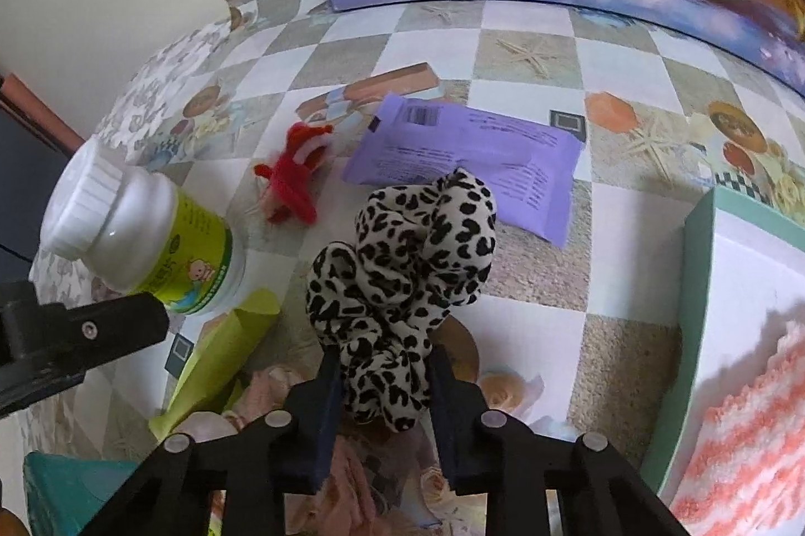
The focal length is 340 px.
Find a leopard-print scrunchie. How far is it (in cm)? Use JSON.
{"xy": [403, 274], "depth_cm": 11.1}
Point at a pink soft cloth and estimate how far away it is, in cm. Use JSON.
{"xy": [341, 517], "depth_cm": 8.9}
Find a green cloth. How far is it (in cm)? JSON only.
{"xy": [220, 357], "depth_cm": 11.0}
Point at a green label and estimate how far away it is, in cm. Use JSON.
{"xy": [192, 251], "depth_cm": 13.6}
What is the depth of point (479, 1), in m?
0.205
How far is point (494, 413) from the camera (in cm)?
7.8
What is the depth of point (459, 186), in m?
0.101
